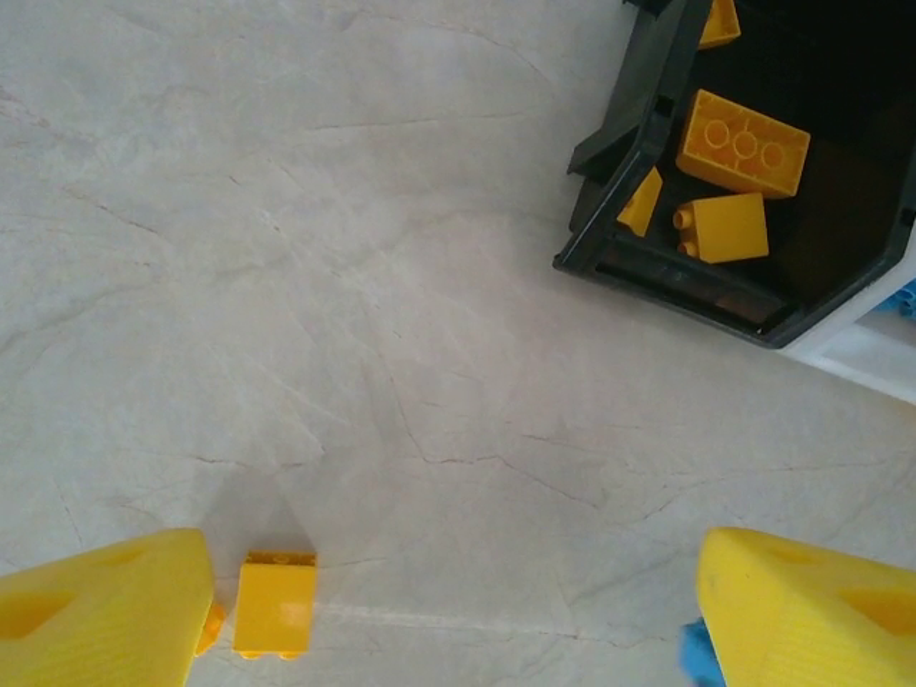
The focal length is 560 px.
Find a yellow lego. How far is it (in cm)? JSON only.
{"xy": [736, 149], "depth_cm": 26.4}
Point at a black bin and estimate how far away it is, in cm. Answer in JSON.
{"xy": [827, 67], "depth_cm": 28.0}
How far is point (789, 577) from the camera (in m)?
0.071
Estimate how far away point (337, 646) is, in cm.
26.0
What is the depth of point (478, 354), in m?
0.269
